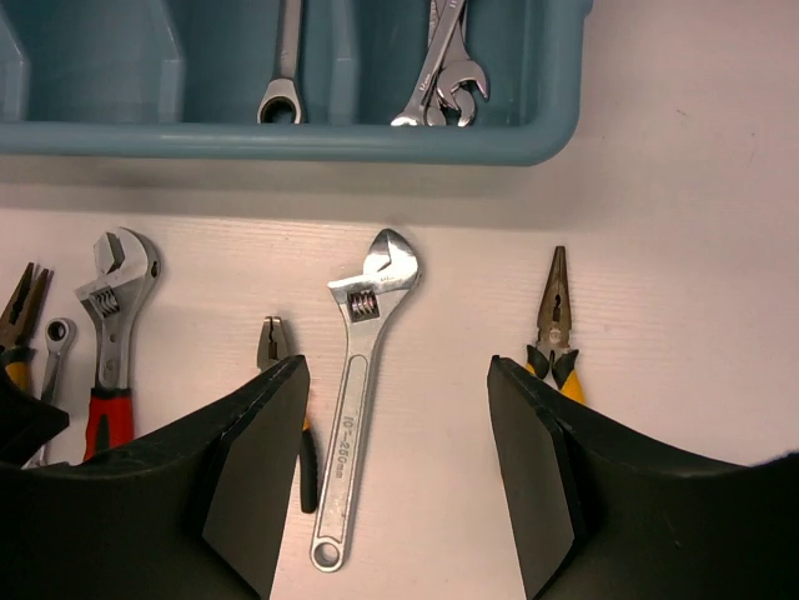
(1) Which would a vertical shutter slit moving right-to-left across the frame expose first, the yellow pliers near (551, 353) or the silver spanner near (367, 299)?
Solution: The yellow pliers
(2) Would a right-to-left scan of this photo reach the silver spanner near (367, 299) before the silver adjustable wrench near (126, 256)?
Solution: Yes
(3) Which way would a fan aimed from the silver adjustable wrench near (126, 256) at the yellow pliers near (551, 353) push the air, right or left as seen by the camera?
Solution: Right
